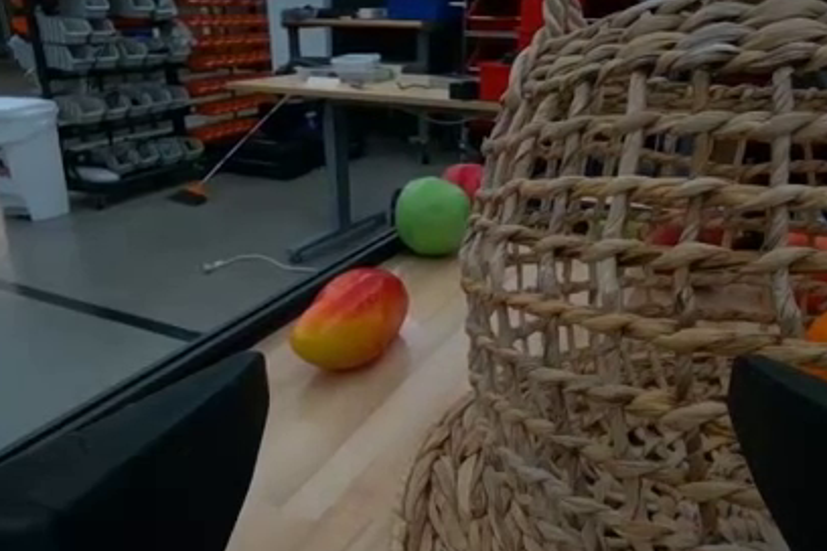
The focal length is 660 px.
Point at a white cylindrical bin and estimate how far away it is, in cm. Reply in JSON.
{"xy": [9, 120], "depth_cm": 286.5}
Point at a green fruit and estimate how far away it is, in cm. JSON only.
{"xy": [432, 209], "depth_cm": 63.2}
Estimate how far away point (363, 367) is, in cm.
45.9
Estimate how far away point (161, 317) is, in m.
2.252
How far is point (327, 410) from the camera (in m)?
0.412
